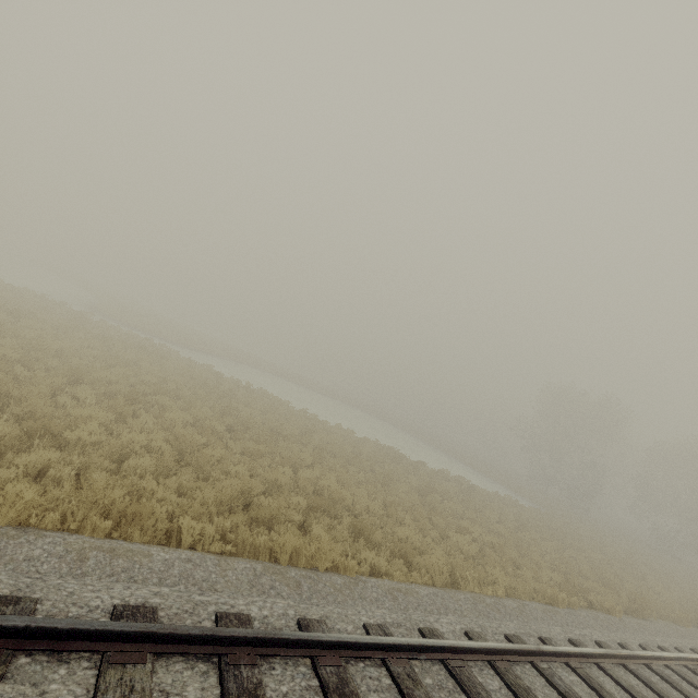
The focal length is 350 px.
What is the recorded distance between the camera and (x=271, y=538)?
23.3ft

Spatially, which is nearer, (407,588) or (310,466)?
(407,588)

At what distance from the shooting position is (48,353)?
11711mm

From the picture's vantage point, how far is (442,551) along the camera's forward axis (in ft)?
32.0

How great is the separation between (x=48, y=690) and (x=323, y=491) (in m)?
8.39

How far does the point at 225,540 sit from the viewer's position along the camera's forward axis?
660 centimetres

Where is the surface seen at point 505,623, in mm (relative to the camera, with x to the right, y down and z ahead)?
(3176, 5566, 7082)

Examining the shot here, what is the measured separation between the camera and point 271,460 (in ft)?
37.1

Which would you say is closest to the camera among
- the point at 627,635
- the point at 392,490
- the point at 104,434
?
the point at 104,434

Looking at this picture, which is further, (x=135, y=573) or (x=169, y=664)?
(x=135, y=573)

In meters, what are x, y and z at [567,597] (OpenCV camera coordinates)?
(6.50, 7.38, 10.38)

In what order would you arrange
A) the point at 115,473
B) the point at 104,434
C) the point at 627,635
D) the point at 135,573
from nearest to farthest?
the point at 135,573 → the point at 115,473 → the point at 104,434 → the point at 627,635

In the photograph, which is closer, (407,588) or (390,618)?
(390,618)

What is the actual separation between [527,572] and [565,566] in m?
4.24

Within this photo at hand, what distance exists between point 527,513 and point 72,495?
25.8m

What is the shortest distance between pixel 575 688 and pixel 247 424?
11443 millimetres

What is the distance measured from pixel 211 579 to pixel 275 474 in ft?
15.1

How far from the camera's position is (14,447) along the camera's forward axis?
6113 millimetres

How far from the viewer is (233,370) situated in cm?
3359
